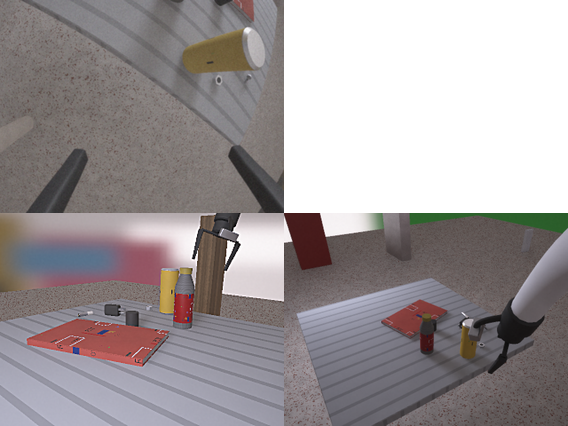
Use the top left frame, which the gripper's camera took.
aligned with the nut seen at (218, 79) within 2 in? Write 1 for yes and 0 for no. 0
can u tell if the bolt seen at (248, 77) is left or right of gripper It's right for the bolt seen at (248, 77).
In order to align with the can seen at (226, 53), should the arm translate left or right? Confirmed: right.
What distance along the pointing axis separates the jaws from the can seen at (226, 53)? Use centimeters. Estimated 8.8 cm.
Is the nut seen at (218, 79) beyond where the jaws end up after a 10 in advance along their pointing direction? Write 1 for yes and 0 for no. 0
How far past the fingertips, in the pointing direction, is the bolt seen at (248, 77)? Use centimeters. Around 23.5 cm forward.
